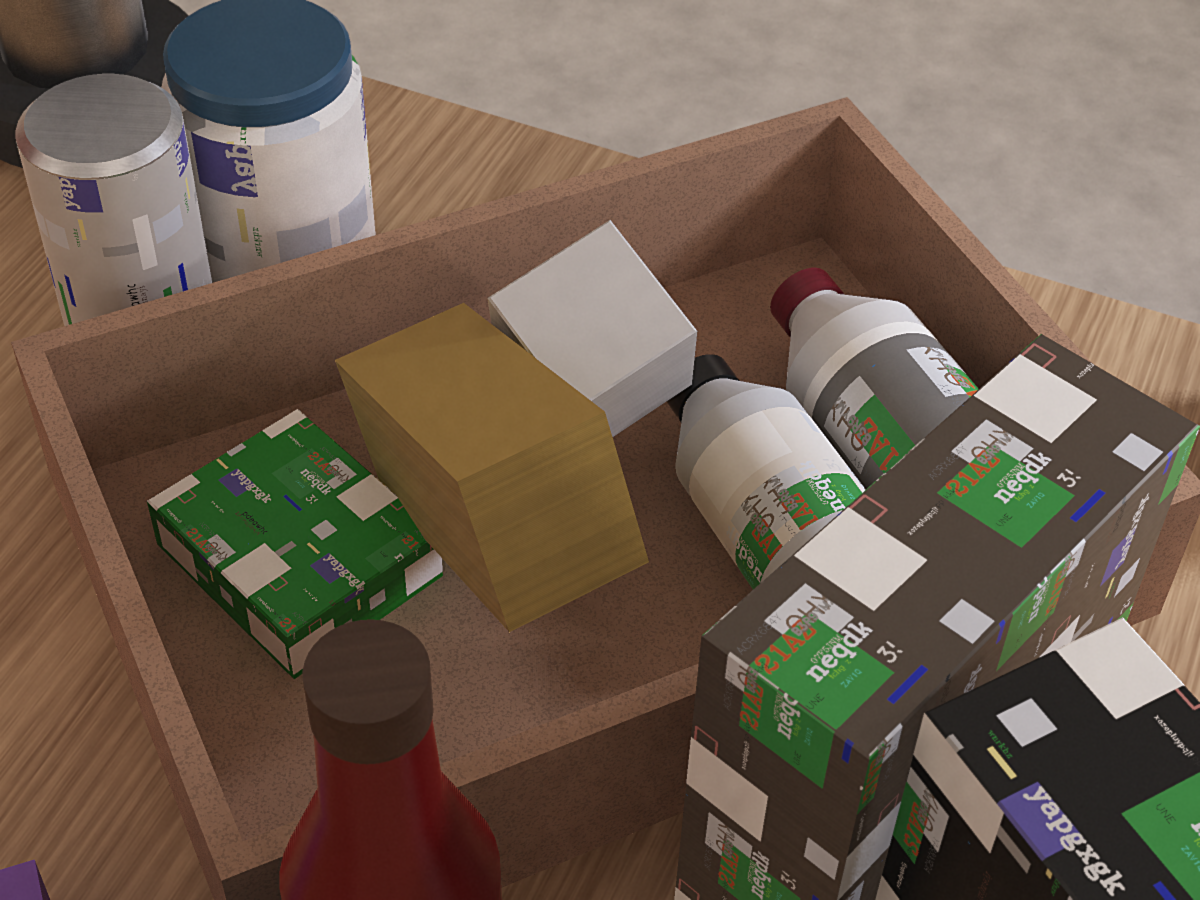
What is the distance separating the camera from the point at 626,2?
212.8cm

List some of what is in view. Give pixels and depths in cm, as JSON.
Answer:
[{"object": "cube", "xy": [601, 326], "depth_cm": 71.8}, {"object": "box", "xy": [293, 538], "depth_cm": 72.8}]

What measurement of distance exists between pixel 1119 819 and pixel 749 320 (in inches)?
17.10

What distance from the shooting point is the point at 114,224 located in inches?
29.73

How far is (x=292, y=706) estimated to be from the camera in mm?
710

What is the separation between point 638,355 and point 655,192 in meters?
0.135

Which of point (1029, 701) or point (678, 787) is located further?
point (678, 787)

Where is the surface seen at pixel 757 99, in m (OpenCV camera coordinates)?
(0.168, -0.374, 2.013)

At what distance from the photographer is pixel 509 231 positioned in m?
0.801

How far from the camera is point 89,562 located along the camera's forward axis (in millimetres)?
715

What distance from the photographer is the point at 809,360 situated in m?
0.770

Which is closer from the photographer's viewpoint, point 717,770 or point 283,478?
point 717,770

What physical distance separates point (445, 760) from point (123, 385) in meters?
0.207

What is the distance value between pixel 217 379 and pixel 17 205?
191 millimetres

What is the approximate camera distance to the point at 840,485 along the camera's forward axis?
716 mm

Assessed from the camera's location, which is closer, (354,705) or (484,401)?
(354,705)

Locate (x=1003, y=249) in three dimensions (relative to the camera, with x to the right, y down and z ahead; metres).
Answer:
(0.398, -0.198, 1.859)

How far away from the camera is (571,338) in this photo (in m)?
0.716
